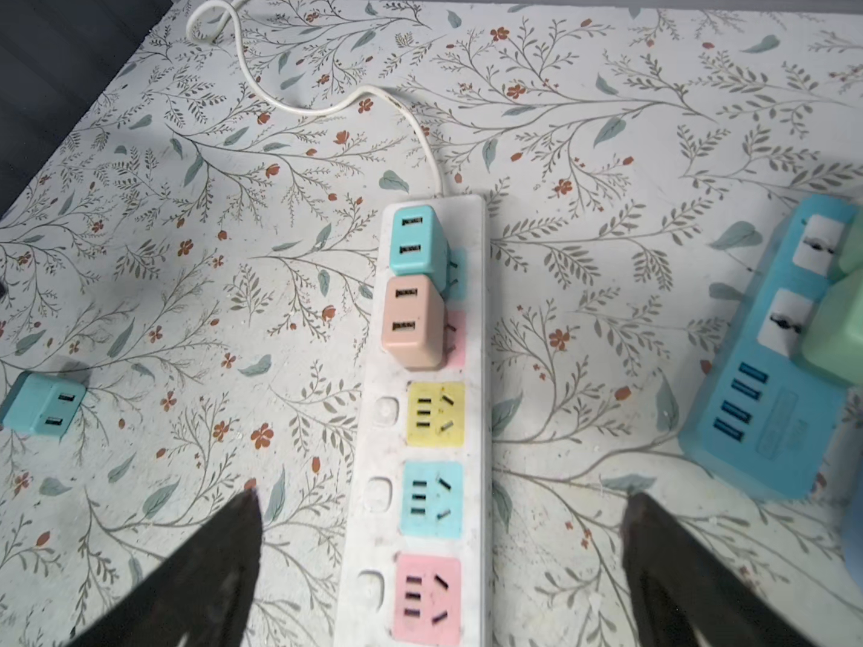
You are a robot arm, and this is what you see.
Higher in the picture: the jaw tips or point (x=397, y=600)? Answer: The jaw tips
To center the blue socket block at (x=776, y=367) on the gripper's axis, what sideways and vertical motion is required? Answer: 6.8 inches right; 1.6 inches down
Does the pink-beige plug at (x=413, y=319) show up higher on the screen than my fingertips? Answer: Yes
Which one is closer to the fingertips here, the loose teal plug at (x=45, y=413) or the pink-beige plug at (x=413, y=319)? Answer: The pink-beige plug
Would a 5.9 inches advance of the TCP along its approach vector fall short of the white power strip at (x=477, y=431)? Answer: No
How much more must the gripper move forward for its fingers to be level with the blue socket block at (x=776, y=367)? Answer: 4.0 inches
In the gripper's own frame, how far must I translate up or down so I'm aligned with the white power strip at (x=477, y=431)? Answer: 3.4 inches down
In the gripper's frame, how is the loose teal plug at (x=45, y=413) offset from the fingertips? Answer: 12.0 inches left; 5.6 inches down; 7.1 inches forward
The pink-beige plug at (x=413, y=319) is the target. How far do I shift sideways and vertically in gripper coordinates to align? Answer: 0.5 inches left; 1.0 inches down
